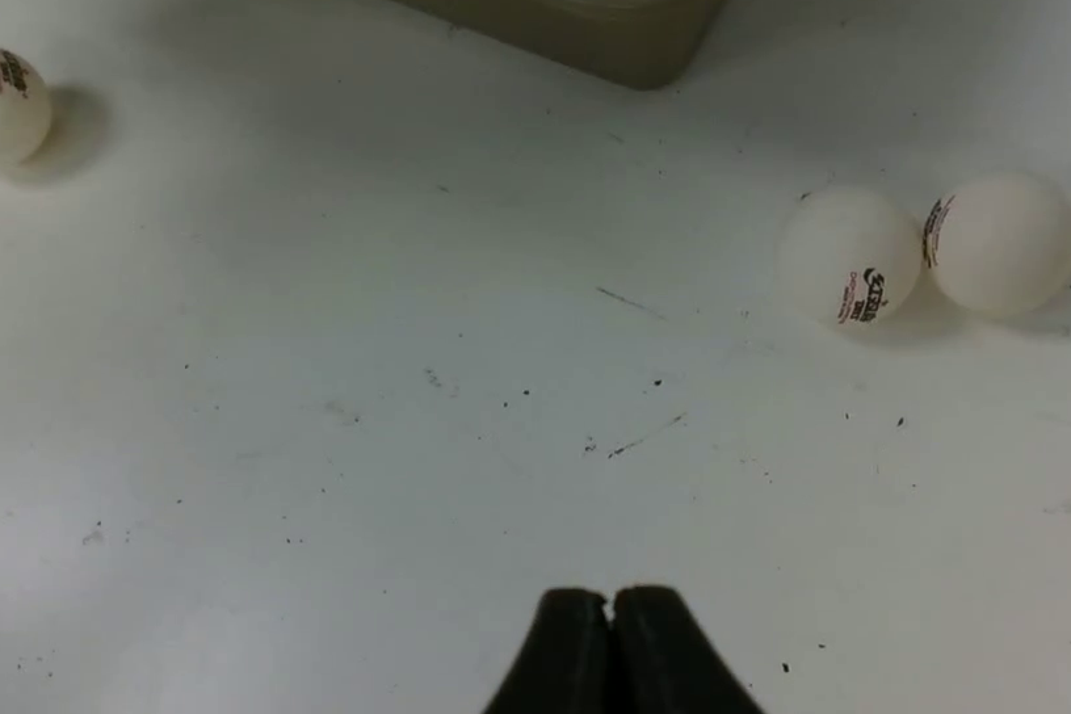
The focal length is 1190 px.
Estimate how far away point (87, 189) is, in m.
0.409
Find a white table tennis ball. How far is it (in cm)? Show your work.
Pixel: (999, 238)
Edge pixels: (1001, 173), (1001, 316)
Apparent size = 316 − 173 = 143 px
Real size ≈ 3.9 cm
Distance = focal length × real size / apparent size = 1190 × 3.9 / 143 = 32.5 cm
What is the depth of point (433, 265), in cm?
38.0
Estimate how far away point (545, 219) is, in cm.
38.0
